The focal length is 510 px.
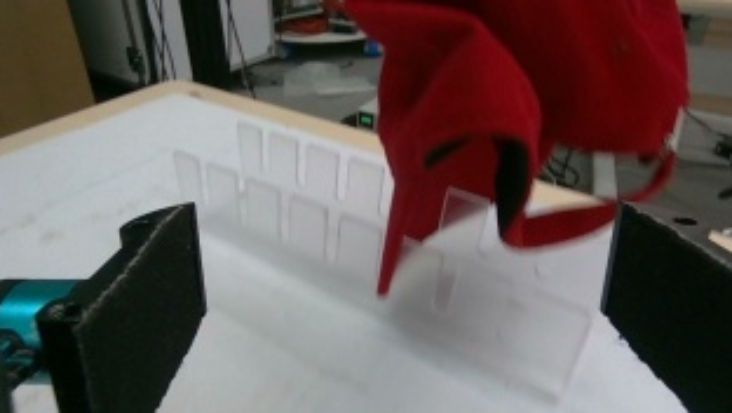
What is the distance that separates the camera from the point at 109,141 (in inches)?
21.06

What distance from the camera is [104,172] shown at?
0.479 m

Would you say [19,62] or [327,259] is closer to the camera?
[327,259]

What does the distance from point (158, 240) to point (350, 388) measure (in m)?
0.219

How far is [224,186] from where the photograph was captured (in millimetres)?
355

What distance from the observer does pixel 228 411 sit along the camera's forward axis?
0.865ft

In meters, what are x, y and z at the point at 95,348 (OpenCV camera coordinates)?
(-0.035, 0.018, 0.064)

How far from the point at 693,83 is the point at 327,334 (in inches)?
69.49

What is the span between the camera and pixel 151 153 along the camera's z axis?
1.676ft

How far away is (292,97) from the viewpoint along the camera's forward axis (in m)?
2.337

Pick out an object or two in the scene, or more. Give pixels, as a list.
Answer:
- clear rack (404, 271)
- cap (519, 71)

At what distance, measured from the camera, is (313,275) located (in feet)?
1.122

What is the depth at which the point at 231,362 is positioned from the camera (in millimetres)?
291

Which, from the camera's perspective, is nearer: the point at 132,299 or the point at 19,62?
the point at 132,299

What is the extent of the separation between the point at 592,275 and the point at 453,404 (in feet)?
0.512

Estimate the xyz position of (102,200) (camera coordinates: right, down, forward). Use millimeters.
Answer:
(-231, -5, 437)

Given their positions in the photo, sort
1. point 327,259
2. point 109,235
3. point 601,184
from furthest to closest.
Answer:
point 601,184 → point 109,235 → point 327,259

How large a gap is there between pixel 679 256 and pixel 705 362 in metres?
0.017
